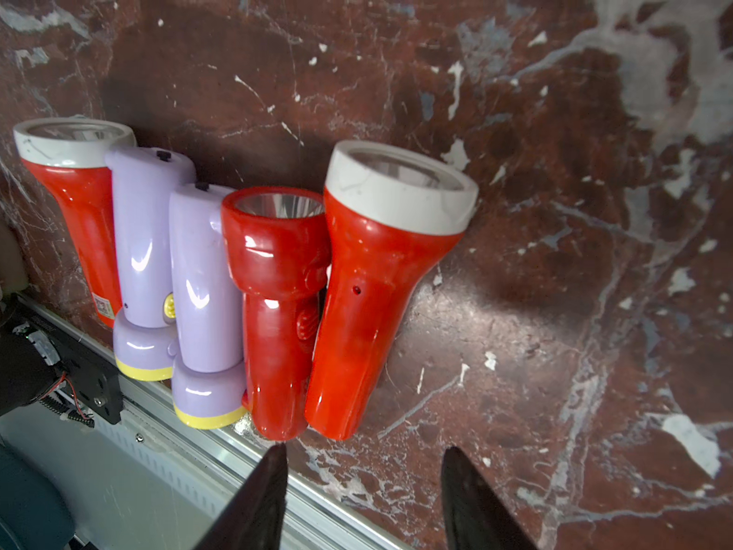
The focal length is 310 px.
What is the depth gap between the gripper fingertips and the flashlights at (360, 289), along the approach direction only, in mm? Approximately 30mm
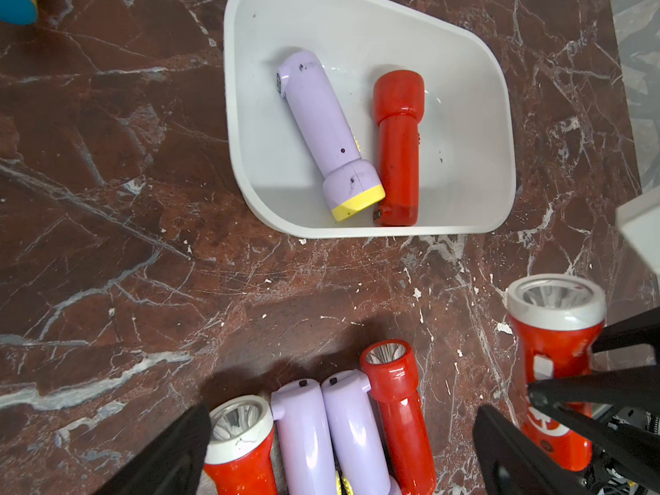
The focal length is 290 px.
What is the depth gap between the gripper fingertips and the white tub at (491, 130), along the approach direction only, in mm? Approximately 238mm
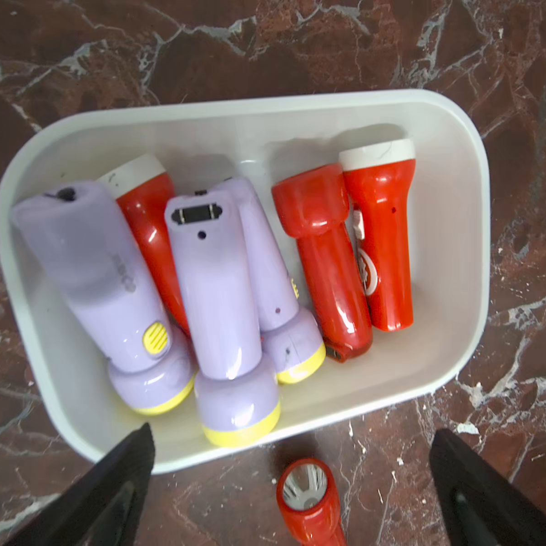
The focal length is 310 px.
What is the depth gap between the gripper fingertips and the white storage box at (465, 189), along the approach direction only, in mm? Approximately 124mm
